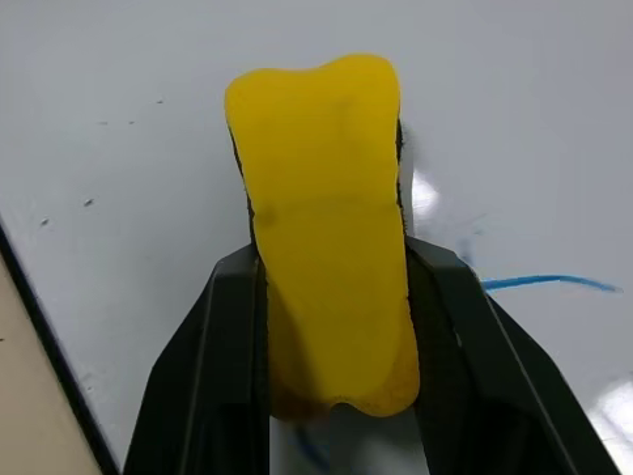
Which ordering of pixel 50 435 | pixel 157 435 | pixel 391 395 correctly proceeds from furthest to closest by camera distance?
pixel 50 435, pixel 391 395, pixel 157 435

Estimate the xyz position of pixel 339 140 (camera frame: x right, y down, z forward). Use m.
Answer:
(0.004, -0.018, 0.096)

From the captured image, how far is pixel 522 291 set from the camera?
0.364 feet

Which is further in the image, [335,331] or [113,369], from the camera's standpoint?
[113,369]

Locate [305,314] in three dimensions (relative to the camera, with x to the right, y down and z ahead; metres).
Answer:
(-0.002, 0.013, 0.088)

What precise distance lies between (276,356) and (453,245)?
0.050 meters

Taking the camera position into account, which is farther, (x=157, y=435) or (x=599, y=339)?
(x=599, y=339)

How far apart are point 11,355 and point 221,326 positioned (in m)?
0.090

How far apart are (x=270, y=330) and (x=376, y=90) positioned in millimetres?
49

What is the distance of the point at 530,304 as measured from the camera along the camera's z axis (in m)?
0.110

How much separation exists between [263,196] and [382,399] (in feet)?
0.131

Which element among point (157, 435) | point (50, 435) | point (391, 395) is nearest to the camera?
point (157, 435)

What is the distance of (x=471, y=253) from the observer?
115mm

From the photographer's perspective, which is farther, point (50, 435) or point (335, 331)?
point (50, 435)

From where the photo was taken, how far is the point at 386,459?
10.6 cm

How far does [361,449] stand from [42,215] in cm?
10.6

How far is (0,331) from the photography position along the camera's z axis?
0.133m

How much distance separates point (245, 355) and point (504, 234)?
0.070 meters

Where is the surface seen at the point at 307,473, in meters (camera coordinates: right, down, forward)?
(-0.002, 0.048, 0.107)

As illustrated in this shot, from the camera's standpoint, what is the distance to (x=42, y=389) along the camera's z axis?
12.8cm

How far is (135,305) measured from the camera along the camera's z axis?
0.128 meters

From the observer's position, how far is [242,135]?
0.317 feet

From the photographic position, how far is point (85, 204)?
0.138 metres
